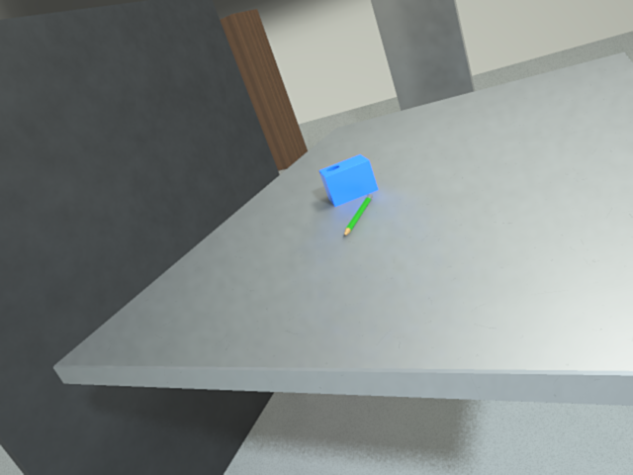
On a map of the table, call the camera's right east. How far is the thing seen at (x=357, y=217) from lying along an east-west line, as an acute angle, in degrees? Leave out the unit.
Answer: 68
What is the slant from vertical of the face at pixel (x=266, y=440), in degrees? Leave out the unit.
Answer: 90
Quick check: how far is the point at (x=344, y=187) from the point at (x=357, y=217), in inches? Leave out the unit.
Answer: 3.9
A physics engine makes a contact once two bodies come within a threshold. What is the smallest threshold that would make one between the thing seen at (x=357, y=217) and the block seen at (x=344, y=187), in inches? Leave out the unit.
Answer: 1.0
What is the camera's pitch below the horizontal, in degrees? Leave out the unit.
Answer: 21
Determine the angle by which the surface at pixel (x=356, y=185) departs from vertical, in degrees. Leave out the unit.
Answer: 0
